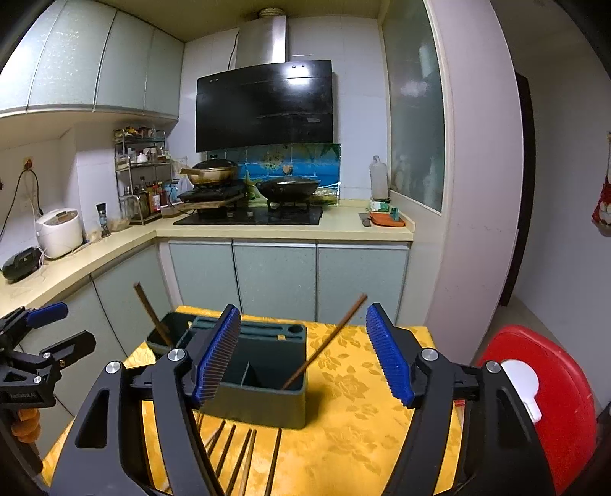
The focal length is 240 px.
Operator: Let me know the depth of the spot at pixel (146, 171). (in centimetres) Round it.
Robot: approx. 122 cm
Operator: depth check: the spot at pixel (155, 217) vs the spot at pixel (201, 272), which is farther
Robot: the spot at pixel (155, 217)
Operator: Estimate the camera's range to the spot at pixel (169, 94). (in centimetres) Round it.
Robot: approx. 115 cm
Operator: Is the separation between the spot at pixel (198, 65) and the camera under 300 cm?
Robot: yes
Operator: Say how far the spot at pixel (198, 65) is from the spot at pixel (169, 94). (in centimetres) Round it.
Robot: approx. 31 cm
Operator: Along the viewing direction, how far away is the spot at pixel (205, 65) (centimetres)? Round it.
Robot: approx. 117 cm
